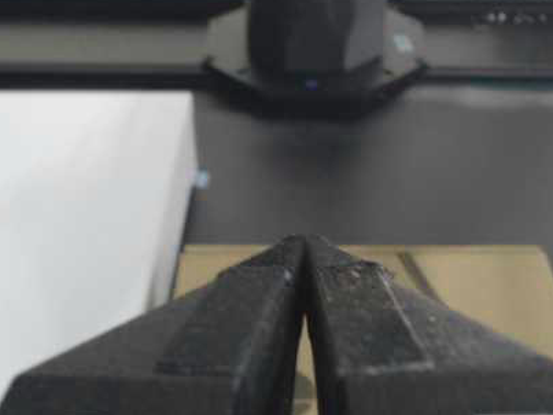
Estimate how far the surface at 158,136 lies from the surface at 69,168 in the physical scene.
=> Roughly 6.0 cm.
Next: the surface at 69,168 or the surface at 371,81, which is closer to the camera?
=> The surface at 69,168.
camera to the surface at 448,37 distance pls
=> Roughly 82.6 cm.
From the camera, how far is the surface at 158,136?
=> Roughly 48.6 cm.
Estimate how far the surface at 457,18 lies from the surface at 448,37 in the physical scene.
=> Roughly 4.8 cm.
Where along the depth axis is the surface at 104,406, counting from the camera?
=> Roughly 8.4 cm.
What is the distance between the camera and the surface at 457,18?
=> Roughly 86.2 cm.
